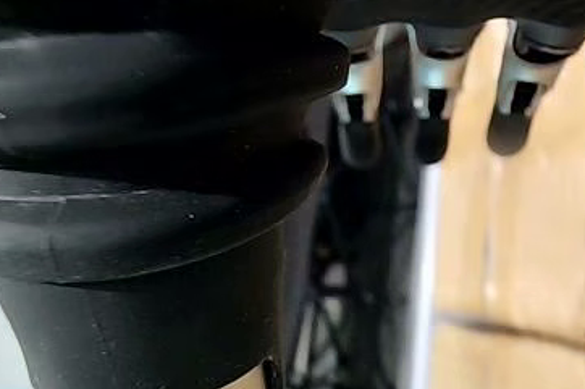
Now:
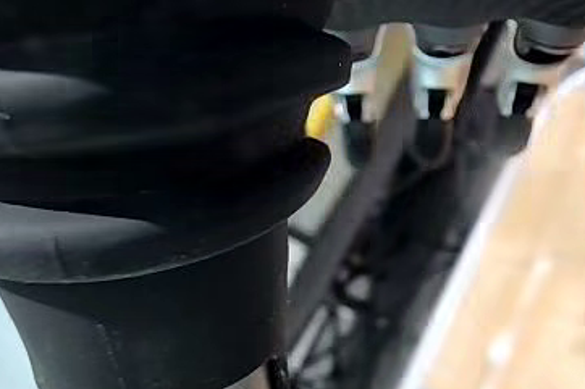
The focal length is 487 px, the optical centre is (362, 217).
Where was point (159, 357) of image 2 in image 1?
on the gripper
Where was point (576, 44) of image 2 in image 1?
on the gripper
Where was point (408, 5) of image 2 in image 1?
on the gripper
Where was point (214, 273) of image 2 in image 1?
on the gripper
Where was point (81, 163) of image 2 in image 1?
on the gripper
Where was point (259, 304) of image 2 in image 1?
on the gripper
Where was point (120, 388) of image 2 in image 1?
on the gripper
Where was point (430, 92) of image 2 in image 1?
on the gripper
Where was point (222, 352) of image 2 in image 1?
on the gripper
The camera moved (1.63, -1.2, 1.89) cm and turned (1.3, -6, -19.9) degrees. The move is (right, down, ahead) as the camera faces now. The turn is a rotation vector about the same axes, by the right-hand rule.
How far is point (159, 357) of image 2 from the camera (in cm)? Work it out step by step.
In image 1: it moves with the camera, so can't triangulate
Depth by eye ≈ 6.5 cm
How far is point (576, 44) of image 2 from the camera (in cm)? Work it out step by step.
In image 1: it moves with the camera, so can't triangulate
Depth by eye ≈ 11.3 cm
